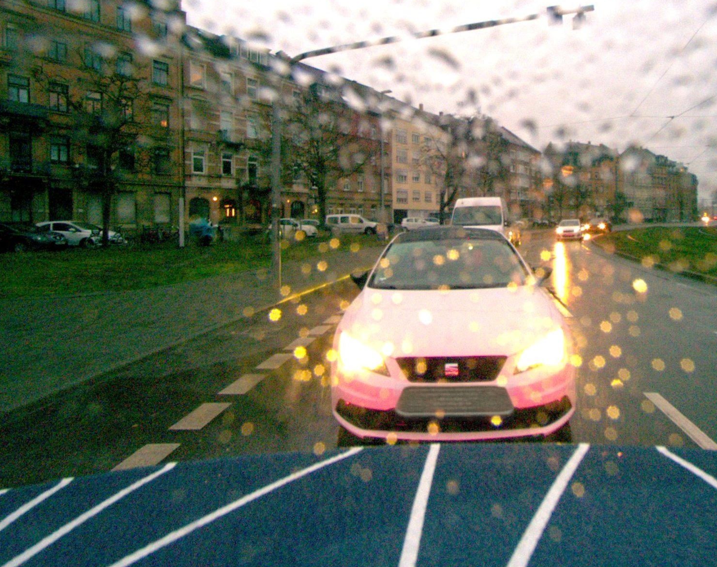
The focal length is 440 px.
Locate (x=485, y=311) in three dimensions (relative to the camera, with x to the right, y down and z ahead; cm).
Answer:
(103, 22, 341)

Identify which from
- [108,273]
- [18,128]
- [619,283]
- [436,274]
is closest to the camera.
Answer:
[436,274]

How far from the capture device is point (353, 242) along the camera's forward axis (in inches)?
1092

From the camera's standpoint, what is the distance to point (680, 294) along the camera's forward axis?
7891 millimetres

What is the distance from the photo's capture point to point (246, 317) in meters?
8.64

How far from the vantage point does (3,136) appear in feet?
101

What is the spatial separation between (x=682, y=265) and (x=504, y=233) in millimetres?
5483

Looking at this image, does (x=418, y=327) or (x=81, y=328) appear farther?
(x=81, y=328)

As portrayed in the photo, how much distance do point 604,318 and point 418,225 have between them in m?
36.2

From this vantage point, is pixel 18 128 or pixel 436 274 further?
pixel 18 128

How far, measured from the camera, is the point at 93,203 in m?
34.7

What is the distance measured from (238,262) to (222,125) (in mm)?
27264

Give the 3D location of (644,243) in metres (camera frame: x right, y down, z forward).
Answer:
(14.76, -1.92, 20.33)

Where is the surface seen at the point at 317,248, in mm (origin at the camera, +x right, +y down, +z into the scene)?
(-1858, -1911, 23851)

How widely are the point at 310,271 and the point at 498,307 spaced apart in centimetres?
1128

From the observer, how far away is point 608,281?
33.4 ft

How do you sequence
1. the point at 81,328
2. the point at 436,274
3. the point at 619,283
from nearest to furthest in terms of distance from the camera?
the point at 436,274 < the point at 81,328 < the point at 619,283

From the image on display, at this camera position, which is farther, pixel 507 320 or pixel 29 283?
pixel 29 283

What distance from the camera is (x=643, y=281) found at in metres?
9.63

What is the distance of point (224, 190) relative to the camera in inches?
1614

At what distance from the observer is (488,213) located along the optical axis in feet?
51.4

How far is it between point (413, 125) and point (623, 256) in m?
49.3

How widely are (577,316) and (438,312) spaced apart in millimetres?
4389
